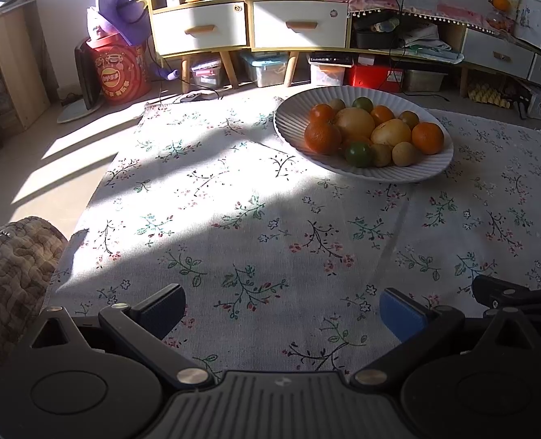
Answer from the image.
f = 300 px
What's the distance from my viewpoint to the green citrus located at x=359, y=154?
0.280 m
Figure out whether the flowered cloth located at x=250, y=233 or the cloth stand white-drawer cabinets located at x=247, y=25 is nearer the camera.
the flowered cloth
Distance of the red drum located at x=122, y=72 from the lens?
1.100 m
